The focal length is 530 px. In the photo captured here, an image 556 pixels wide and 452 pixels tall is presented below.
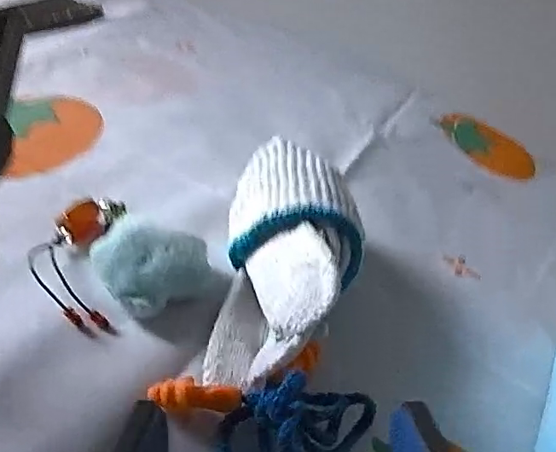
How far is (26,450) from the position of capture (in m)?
0.126

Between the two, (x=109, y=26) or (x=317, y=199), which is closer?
(x=317, y=199)

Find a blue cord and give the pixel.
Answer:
(297, 424)

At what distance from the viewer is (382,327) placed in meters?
0.205

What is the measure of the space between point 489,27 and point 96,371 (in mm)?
406

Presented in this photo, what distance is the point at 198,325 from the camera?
0.595 feet

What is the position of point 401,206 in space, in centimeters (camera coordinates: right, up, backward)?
(6.7, 1.1, -28.3)

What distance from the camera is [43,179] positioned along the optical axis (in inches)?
8.86

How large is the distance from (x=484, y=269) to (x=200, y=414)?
0.173 m

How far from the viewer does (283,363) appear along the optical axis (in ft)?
0.482

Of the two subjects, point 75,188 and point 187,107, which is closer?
point 75,188

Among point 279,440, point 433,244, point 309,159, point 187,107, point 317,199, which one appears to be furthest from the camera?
point 187,107

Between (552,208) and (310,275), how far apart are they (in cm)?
27.6

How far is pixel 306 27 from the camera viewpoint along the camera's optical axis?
0.480 m

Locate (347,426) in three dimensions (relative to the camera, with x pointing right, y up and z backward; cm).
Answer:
(2.3, -6.6, -16.2)

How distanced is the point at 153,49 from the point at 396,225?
235 millimetres

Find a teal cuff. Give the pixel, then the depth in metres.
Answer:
(292, 236), 0.172 metres

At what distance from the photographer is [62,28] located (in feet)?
1.242

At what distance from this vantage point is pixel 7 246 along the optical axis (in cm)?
18.7
